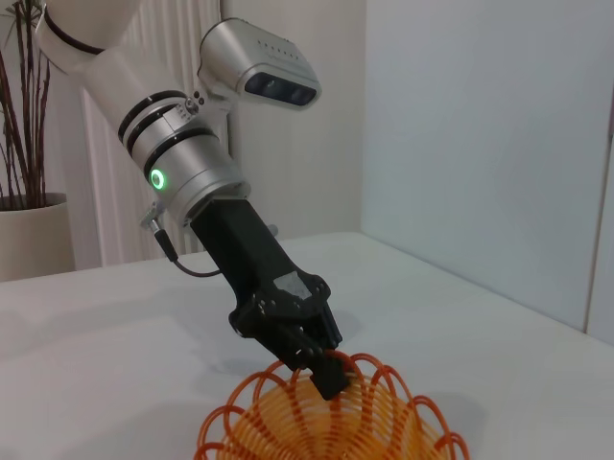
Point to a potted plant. [30, 219]
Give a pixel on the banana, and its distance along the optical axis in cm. no banana in this image
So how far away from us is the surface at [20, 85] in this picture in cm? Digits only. 182.0
